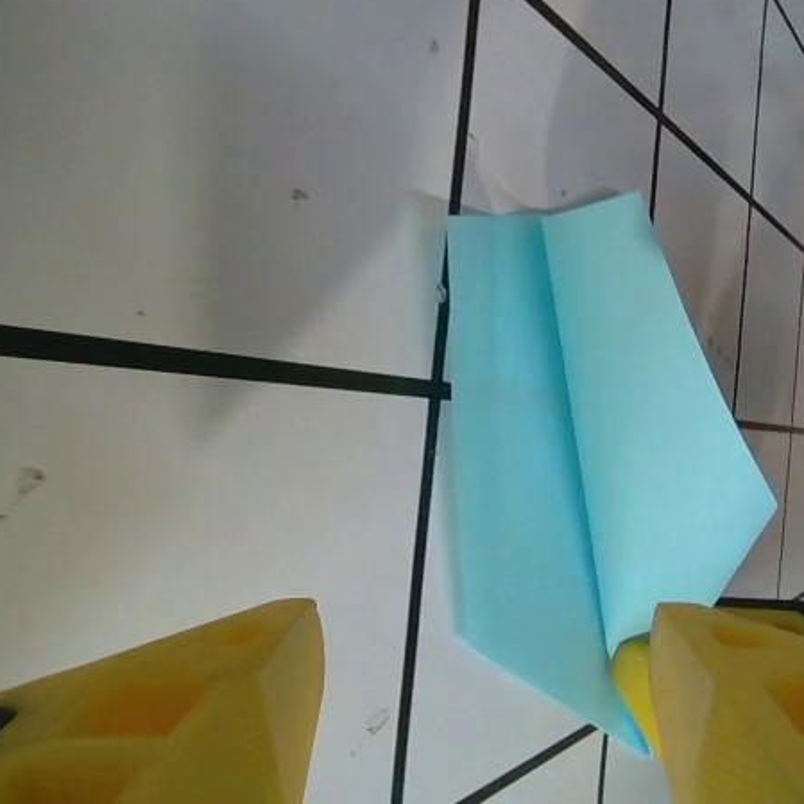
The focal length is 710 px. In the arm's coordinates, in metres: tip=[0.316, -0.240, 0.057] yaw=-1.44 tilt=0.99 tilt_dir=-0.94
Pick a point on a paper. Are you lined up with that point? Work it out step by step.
Paper: pixel (613, 498)
Where the gripper would land if lowered vertically: (260, 567)
Gap right in the picture ≈ 0.104 m
Gap up in the picture ≈ -0.004 m
Picture right, in the arm's axes = (cos(yaw), sin(yaw)) = (cos(-1.44), sin(-1.44)) = (0.130, -0.991)
Picture up, in the arm's axes = (-sin(yaw), cos(yaw)) = (0.991, 0.130)
Move = gap right × picture right + gap up × picture up = 0.104 × (0.130, -0.991) + (-0.004) × (0.991, 0.130) = (0.010, -0.104) m
New position = tip + move = (0.316, -0.240) + (0.010, -0.104) = (0.326, -0.344) m
Distance to move = √(0.010² + (-0.104)²) = 0.104 m
Lined up (within 0.02 m)? 0.104 ≥ 0.02, so no
